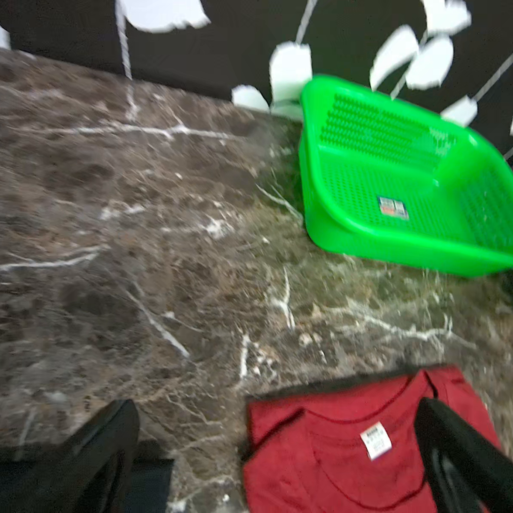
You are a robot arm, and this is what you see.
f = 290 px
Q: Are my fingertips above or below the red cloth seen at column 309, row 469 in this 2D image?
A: In the 2D image, the fingertips are above the red cloth seen at column 309, row 469.
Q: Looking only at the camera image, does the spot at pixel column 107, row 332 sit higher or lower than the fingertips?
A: The spot at pixel column 107, row 332 is higher in the camera image.
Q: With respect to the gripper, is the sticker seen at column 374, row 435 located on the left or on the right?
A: From what I can see, right.
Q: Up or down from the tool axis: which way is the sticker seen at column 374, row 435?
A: The gripper should go down.
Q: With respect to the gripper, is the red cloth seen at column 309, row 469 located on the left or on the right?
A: From what I can see, right.
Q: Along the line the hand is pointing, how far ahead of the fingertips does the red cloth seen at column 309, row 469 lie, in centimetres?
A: Approximately 7.5 centimetres.
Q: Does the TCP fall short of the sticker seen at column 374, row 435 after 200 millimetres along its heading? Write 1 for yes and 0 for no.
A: 0
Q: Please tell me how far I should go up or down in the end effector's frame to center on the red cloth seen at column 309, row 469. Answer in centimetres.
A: Shift 17.4 centimetres down.
